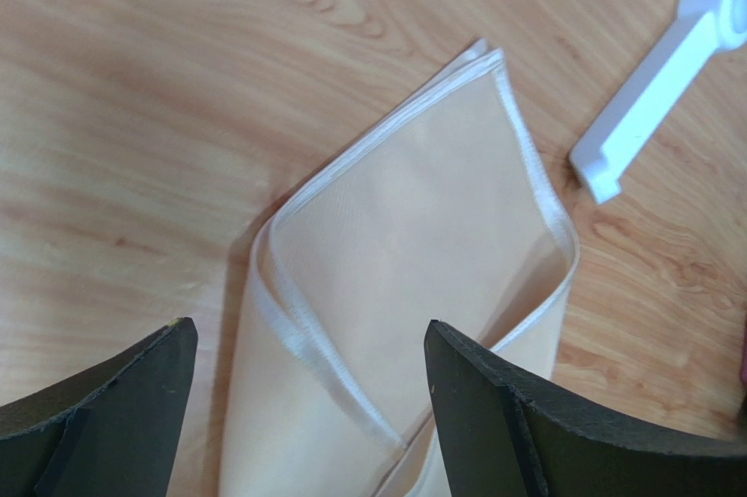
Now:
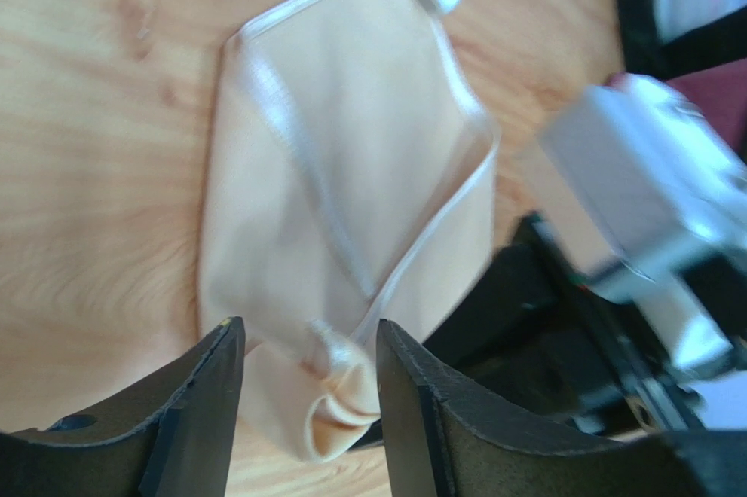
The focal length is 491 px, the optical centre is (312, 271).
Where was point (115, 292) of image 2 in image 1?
[192, 448]
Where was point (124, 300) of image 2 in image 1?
[197, 455]
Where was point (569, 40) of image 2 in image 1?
[744, 207]
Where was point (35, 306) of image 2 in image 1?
hidden
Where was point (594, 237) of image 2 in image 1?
out of view
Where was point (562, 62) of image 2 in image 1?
[725, 232]
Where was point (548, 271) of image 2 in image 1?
out of view
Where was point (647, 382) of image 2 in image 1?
out of view
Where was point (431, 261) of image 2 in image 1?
hidden
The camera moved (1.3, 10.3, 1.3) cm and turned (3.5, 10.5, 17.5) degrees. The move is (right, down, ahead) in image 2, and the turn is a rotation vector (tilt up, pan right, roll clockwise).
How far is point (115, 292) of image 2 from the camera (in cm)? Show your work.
In image 1: (192, 448)
Lens distortion: small
Corrected for the turn = (192, 448) rotated by (-3.5, -10.5, -17.5) degrees = (158, 538)
Shift in y = 538 - 292 = 246 px
Pixels from centre = 538 - 271 = 267 px
Depth = (focal length * move down - pixels from centre * move ahead) / shift = (491 * 10.3 - 267 * 1.3) / 246 = (5057.3 - 347.1) / 246 = 4710.2 / 246 = 19.1 cm
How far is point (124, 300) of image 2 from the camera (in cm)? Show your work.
In image 1: (197, 455)
Lens distortion: small
Corrected for the turn = (197, 455) rotated by (-3.5, -10.5, -17.5) degrees = (166, 543)
Shift in y = 543 - 300 = 243 px
Pixels from centre = 543 - 271 = 272 px
Depth = (focal length * move down - pixels from centre * move ahead) / shift = (491 * 10.3 - 272 * 1.3) / 243 = (5057.3 - 353.6) / 243 = 4703.7 / 243 = 19.4 cm
